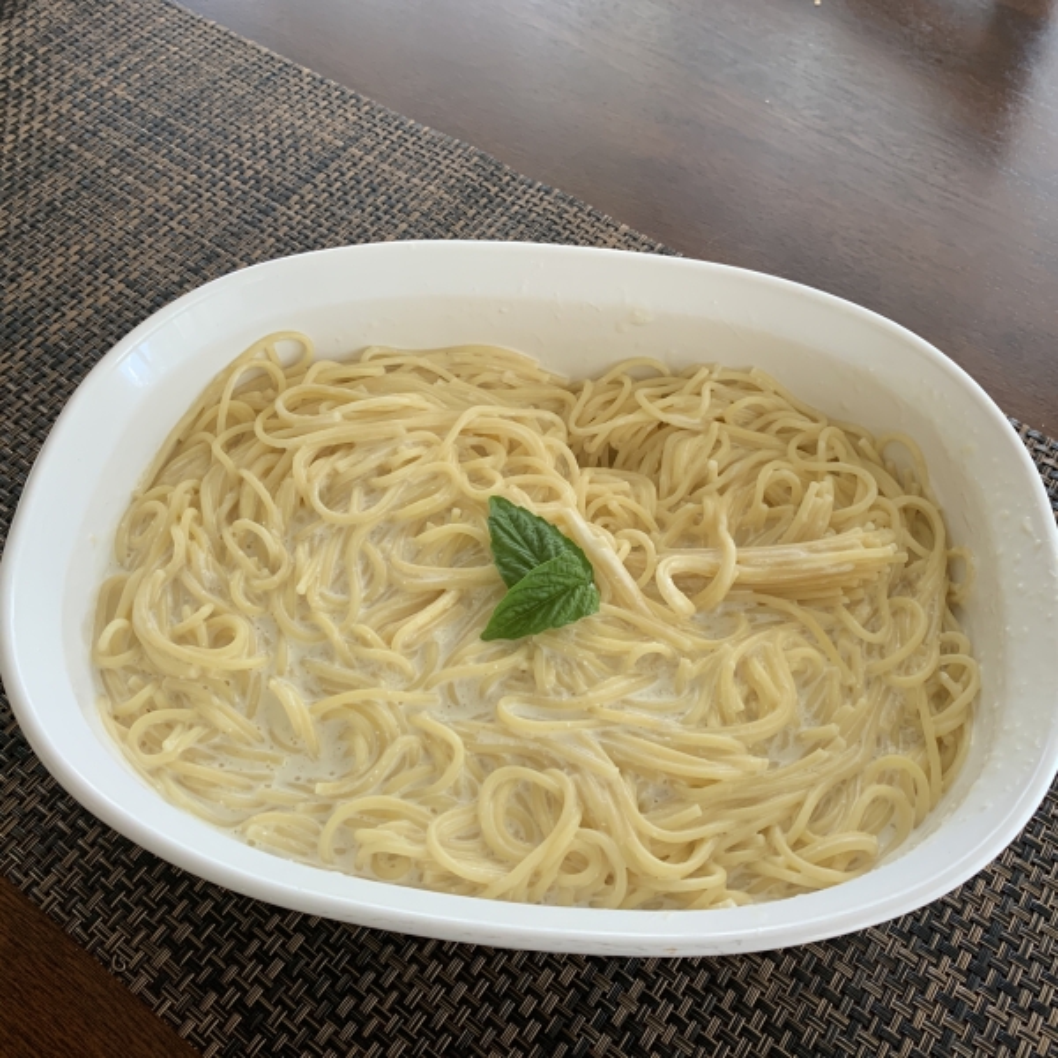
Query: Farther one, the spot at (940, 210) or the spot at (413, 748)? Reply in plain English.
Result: My answer is the spot at (940, 210).
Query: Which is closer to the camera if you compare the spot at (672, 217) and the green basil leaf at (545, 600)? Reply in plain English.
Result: Going with the green basil leaf at (545, 600).
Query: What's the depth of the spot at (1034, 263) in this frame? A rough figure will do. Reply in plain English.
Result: The depth is 0.61 metres.
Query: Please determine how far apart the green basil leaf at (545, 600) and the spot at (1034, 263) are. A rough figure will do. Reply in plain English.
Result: Just about 0.26 metres.
